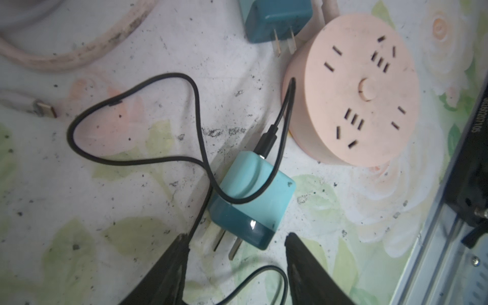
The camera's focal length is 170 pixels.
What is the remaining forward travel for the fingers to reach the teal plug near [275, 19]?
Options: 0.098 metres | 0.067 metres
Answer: 0.067 metres
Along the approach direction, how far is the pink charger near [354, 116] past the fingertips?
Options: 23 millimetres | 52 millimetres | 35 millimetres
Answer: 52 millimetres
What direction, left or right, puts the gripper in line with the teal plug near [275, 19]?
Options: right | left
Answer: right
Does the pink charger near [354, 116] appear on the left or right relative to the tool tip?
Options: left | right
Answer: right
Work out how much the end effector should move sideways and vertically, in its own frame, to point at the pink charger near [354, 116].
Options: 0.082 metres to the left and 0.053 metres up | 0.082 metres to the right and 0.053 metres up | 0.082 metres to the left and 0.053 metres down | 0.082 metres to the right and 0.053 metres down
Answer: 0.082 metres to the right and 0.053 metres up
